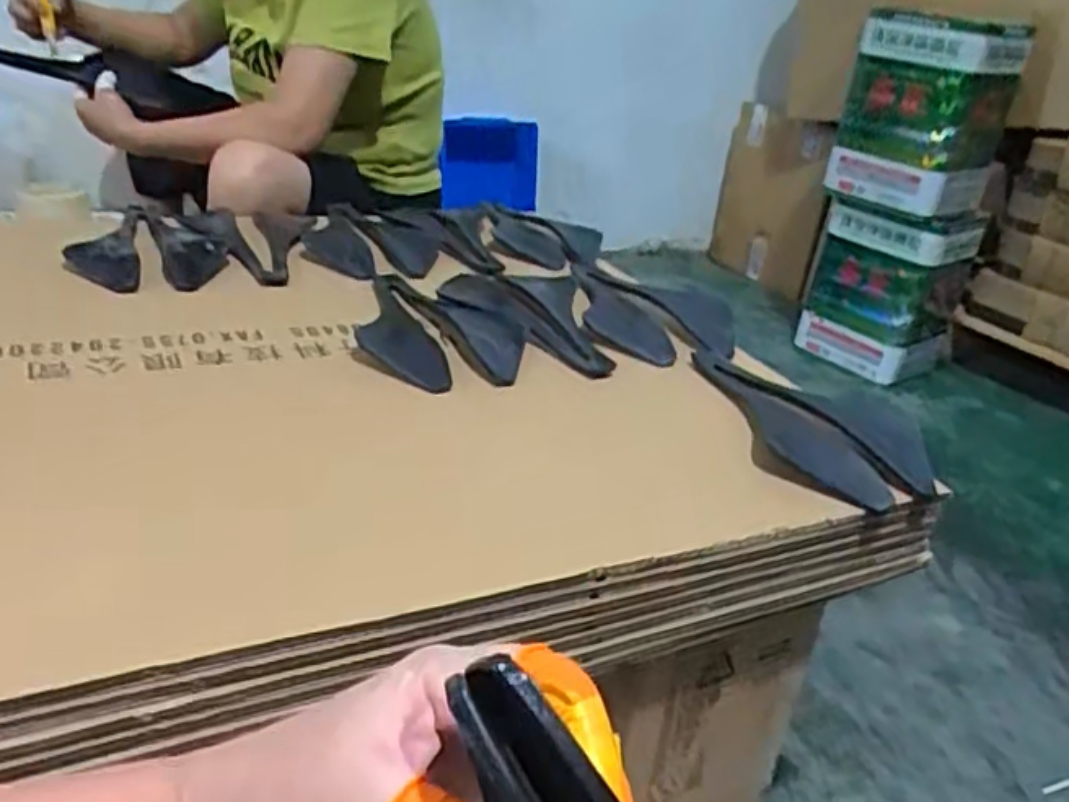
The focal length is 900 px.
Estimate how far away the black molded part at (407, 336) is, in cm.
75.2
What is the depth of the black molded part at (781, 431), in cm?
72.4
